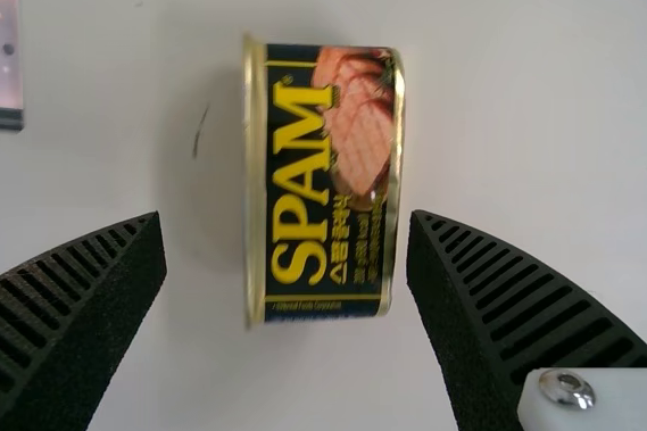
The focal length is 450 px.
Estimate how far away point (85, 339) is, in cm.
9.2
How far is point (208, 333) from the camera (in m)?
0.205
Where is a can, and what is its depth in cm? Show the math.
Position in the image: (325, 106)
Edges: (324, 46), (324, 317)
Size in the image = 317 - 46 = 271 px
Physical size: about 8.6 cm
Depth = focal length * physical size / size in the image = 450 * 8.6 / 271 = 14.3 cm
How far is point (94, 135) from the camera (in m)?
0.179
